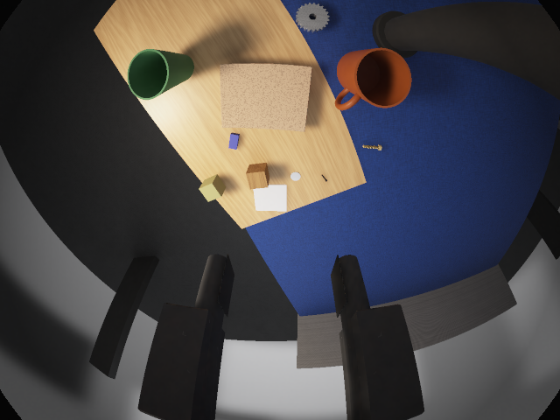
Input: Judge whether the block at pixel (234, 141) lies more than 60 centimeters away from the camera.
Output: no
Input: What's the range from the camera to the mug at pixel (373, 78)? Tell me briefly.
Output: Close to 28.9 centimeters.
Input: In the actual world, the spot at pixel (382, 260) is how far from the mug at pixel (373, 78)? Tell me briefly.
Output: 55.3 centimeters or so.
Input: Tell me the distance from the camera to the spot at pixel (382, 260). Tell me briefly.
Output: 62.3 centimeters.
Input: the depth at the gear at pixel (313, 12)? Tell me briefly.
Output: 21.7 centimeters, roughly.
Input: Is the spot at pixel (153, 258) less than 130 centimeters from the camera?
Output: no
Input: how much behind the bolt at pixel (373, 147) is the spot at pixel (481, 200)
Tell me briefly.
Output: 5.9 centimeters farther.
